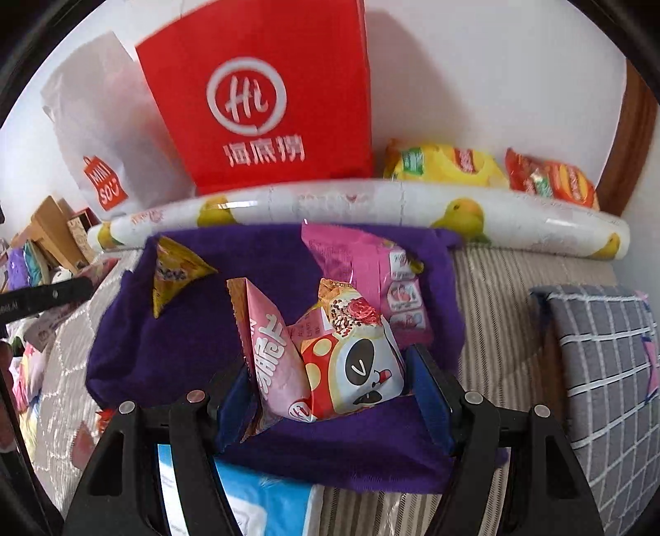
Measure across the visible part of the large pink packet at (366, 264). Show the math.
Physical size ≈ 10.9 cm
Opposite edges: (325, 225), (429, 322)
Size in pixels = √((429 - 325)² + (322 - 225)²) = 142 px
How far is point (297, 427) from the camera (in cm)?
15.6
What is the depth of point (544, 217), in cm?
19.1
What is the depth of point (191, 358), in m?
0.198
